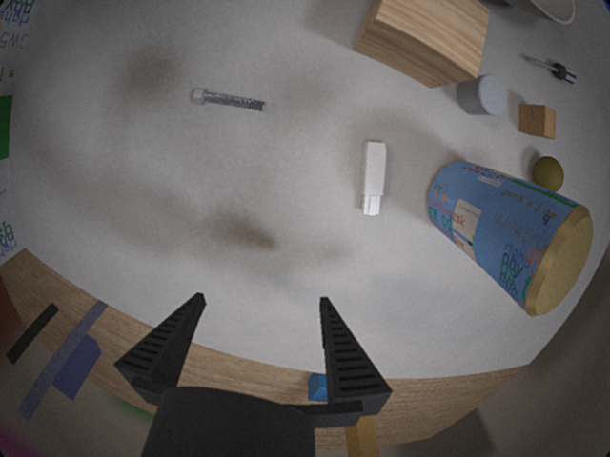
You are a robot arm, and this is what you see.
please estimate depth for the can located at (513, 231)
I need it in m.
0.083 m.
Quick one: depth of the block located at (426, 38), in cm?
8.1 cm.
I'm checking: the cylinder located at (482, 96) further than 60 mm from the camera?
Yes.
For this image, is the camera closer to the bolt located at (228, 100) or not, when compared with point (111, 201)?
Yes.
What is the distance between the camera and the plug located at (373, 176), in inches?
6.1 in.
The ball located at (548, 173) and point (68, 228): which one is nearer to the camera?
The ball located at (548, 173).
